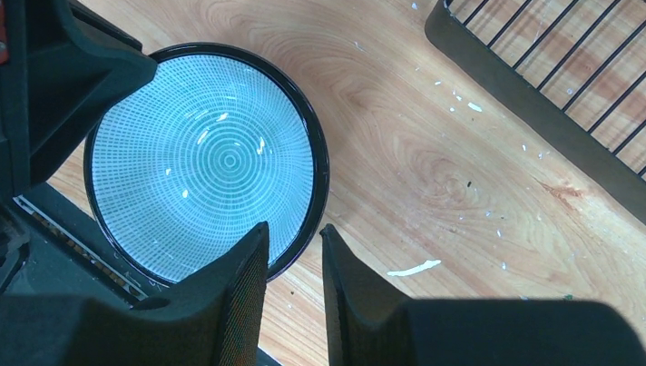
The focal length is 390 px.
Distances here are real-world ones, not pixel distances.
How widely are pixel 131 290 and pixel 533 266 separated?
27.3cm

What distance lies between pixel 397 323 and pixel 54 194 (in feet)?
1.006

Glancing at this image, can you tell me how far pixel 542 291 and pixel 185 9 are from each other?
0.940ft

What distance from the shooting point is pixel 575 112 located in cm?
23.3

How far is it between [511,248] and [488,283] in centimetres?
2.7

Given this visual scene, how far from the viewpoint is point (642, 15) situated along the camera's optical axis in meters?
0.224

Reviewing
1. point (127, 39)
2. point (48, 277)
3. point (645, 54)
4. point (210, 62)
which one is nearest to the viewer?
point (127, 39)

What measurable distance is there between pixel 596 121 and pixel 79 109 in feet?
0.884

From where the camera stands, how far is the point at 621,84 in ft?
0.751

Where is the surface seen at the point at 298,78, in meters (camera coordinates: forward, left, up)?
(0.243, 0.015, 0.065)

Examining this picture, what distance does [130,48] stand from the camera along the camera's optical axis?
0.150 metres

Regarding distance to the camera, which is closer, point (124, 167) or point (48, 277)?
point (124, 167)

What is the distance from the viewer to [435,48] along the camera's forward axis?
0.234 metres

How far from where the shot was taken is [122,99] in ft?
0.547

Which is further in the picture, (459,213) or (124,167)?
(459,213)

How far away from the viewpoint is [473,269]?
250mm

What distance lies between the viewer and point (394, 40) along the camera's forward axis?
0.772ft

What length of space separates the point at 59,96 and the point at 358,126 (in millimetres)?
160

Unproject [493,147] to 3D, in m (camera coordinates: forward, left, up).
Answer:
(0.239, -0.103, 0.021)

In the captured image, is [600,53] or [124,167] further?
[600,53]

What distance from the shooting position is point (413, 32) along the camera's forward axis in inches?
9.21

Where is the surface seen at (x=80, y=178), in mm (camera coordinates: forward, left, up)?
(264, 169, 3)

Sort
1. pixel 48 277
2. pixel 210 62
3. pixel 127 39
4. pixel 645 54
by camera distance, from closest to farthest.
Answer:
pixel 127 39 < pixel 210 62 < pixel 645 54 < pixel 48 277
